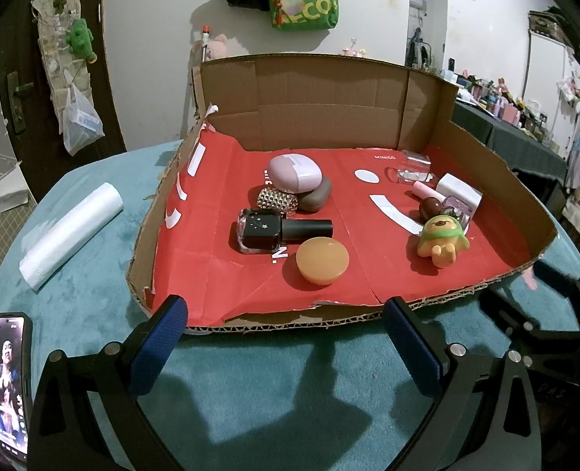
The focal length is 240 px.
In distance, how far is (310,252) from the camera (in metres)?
0.167

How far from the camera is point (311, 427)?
10.1 cm

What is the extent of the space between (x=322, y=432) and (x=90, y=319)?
0.622 feet

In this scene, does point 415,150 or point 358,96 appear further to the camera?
point 415,150

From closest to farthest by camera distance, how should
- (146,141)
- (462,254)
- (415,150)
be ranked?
(462,254) → (415,150) → (146,141)

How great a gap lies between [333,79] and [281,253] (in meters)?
0.234

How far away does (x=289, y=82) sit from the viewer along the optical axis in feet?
0.831

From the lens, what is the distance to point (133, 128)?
113.7 centimetres

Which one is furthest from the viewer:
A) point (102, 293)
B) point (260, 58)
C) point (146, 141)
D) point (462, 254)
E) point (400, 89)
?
point (146, 141)

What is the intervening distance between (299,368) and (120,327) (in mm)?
133

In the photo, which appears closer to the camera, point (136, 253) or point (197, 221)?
point (136, 253)

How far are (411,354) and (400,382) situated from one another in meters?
0.067

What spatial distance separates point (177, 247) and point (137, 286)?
2.42 inches

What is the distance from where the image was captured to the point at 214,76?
23.4cm

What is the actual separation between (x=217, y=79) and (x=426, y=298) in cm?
30.8

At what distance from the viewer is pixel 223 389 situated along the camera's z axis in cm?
11.5

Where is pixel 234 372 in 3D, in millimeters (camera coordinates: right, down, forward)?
(-33, 83, 124)

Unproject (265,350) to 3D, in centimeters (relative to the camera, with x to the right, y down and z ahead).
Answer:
(-1.5, 7.2, 13.6)

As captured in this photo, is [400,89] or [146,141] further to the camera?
[146,141]

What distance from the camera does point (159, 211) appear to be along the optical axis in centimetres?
13.6

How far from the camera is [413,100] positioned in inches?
10.79

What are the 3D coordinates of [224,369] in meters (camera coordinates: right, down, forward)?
(-0.039, 0.082, 0.125)

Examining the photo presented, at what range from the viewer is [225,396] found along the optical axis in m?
0.112
